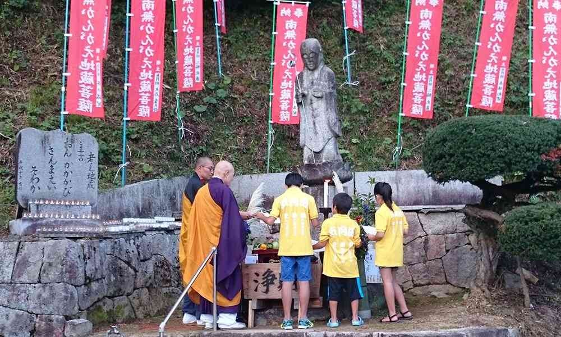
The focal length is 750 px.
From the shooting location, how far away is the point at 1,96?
545 inches

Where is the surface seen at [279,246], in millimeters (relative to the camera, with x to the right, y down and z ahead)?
(-15, 818, 7859)

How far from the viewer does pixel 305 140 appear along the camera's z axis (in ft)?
34.7

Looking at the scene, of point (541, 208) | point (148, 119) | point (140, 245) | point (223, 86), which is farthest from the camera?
point (223, 86)

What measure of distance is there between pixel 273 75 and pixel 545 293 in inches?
287

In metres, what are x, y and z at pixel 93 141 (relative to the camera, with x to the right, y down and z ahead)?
(-2.18, -0.32, 8.80)

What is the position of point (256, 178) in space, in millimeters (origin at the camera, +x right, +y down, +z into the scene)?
(-426, 171, 13141)

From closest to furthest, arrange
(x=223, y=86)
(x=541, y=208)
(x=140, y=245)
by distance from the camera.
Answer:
(x=541, y=208)
(x=140, y=245)
(x=223, y=86)

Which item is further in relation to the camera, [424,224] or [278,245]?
[424,224]

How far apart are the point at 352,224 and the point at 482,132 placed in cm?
172

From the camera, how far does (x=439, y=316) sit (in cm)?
789

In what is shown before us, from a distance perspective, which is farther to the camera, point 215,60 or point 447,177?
point 215,60

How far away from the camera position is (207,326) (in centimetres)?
762

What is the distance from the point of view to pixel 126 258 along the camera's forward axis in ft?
29.0

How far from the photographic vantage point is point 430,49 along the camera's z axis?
45.4ft

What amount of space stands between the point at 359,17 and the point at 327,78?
252 inches

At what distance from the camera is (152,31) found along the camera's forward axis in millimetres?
12875

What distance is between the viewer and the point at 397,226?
25.4 ft

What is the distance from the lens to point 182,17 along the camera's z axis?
13.8 m

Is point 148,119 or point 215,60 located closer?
point 148,119

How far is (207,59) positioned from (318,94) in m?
7.57

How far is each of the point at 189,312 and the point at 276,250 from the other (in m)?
1.17

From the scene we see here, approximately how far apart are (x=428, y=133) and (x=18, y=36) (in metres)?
10.2
